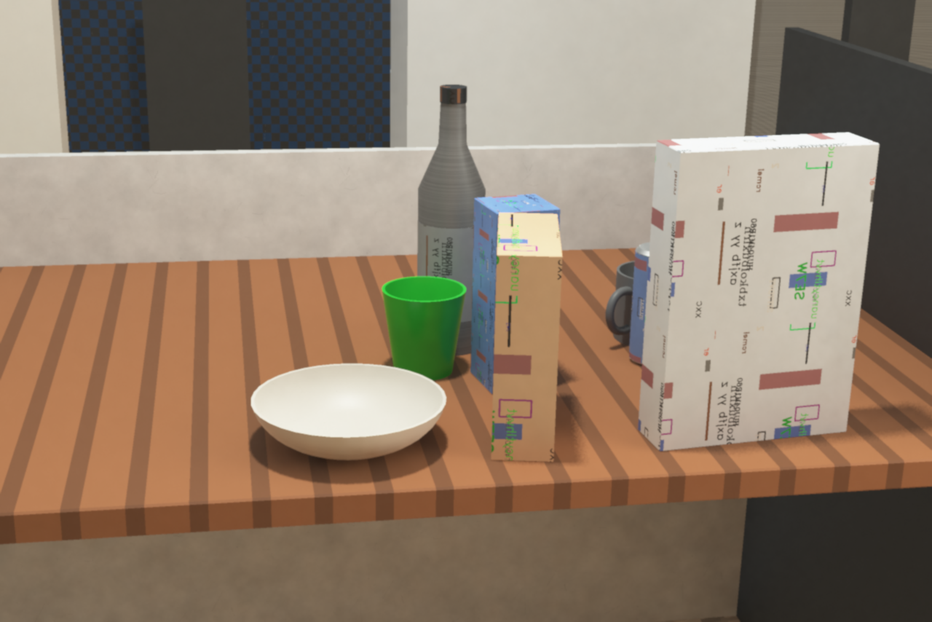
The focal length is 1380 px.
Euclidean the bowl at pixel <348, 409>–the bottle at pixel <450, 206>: 0.3 m.
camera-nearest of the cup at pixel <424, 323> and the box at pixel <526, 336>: The box.
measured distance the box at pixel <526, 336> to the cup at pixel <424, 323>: 0.2 m.
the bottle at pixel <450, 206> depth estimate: 1.5 m.
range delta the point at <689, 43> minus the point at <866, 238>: 2.2 m.
